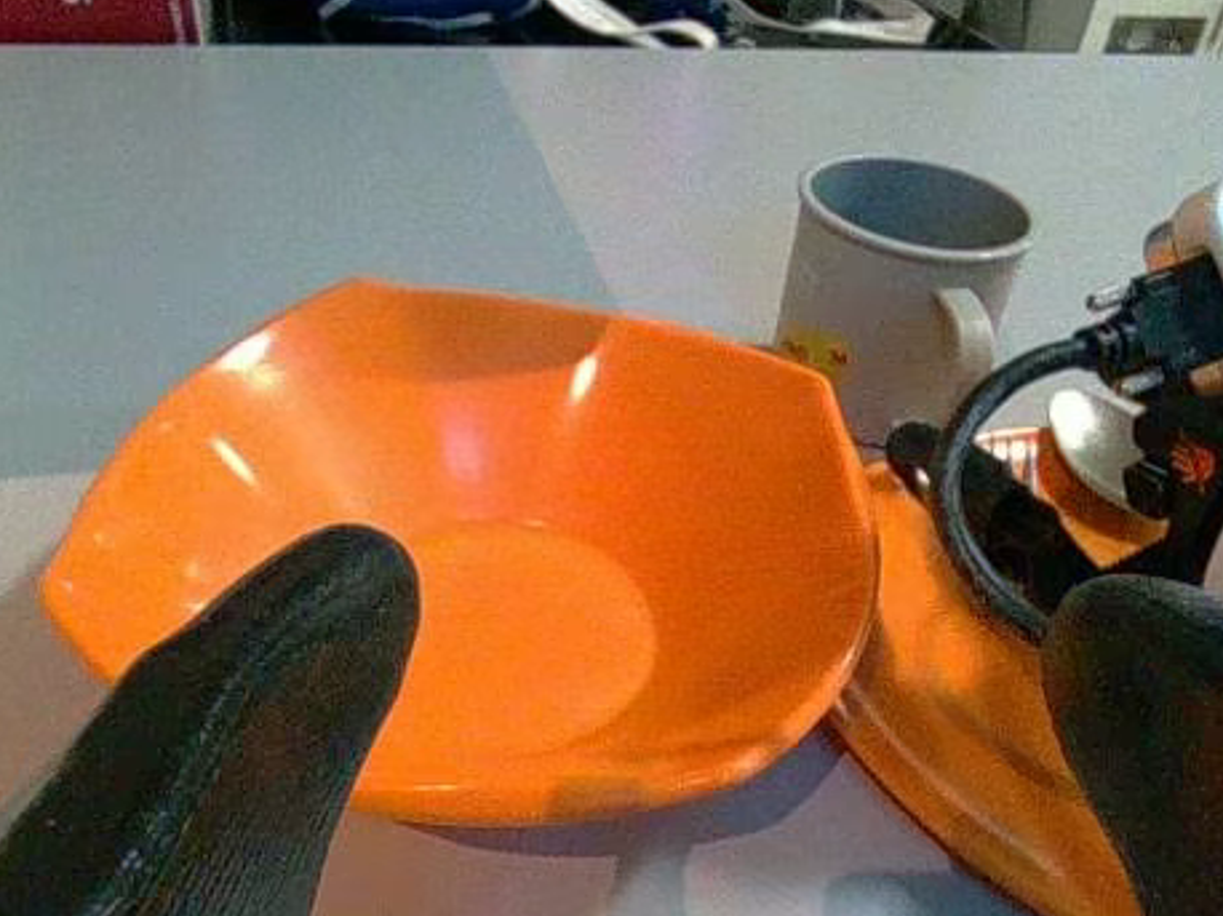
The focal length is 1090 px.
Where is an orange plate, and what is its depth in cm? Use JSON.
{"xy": [623, 500], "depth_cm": 32.0}
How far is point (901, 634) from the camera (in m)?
0.30
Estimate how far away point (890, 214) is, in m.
0.40
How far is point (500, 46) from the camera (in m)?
0.76
